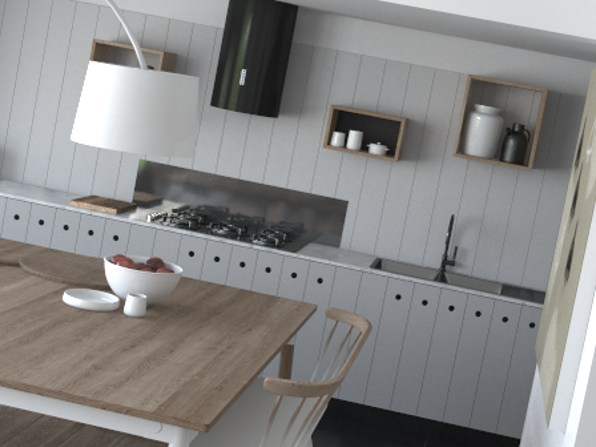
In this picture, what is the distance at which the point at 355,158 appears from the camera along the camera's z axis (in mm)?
7191

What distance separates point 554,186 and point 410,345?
4.34ft

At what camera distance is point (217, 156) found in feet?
24.1

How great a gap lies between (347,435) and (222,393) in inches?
115

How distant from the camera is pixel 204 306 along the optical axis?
490 centimetres

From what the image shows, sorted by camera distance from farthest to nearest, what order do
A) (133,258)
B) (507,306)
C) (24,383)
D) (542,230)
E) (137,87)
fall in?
(542,230) → (507,306) → (133,258) → (137,87) → (24,383)

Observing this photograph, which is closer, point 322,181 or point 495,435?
point 495,435

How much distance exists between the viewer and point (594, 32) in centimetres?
505

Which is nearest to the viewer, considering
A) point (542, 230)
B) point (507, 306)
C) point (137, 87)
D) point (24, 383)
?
point (24, 383)

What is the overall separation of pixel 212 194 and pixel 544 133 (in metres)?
2.08

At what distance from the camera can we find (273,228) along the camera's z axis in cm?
732

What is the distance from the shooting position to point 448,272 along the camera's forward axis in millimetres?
7111

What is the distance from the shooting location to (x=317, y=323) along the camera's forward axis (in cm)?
675

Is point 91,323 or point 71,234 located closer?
point 91,323

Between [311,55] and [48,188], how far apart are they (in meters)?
1.89

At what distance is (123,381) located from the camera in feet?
12.0

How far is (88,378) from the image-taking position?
361 centimetres

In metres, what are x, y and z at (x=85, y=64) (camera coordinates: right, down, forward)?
(-1.33, -1.00, 7.42)

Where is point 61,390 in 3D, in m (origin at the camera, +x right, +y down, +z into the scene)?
(-0.68, 0.48, 3.44)

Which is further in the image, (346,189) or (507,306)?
(346,189)

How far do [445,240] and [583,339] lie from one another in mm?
3416

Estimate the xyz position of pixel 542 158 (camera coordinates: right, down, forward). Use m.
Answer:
(1.47, -0.39, 7.00)

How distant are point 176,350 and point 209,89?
3430 millimetres
